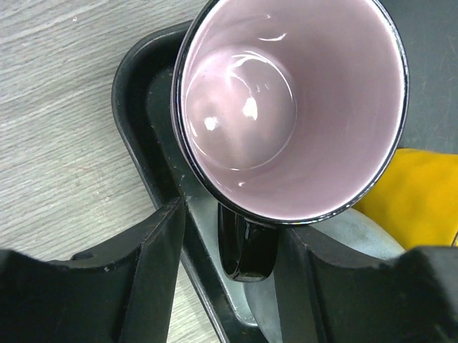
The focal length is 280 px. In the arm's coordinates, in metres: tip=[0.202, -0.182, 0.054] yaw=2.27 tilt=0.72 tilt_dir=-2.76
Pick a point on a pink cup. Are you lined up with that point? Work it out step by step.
Pink cup: pixel (290, 88)
Where the gripper would land, going straight down: (225, 204)
Gap right in the picture ≈ 0.039 m
Gap up in the picture ≈ 0.061 m
Picture right, in the arm's axes = (cos(yaw), sin(yaw)) = (cos(2.27), sin(2.27)) = (-0.644, 0.765)
Picture up, in the arm's axes = (-sin(yaw), cos(yaw)) = (-0.765, -0.644)
Move = gap right · picture right + gap up · picture up = 0.039 · (-0.644, 0.765) + 0.061 · (-0.765, -0.644) = (-0.072, -0.009) m
Target = tip + move = (0.202, -0.182) + (-0.072, -0.009) = (0.130, -0.191) m
Distance to move = √((-0.072)² + (-0.009)²) = 0.073 m
Lined up (within 0.02 m)? 0.073 ≥ 0.02, so no
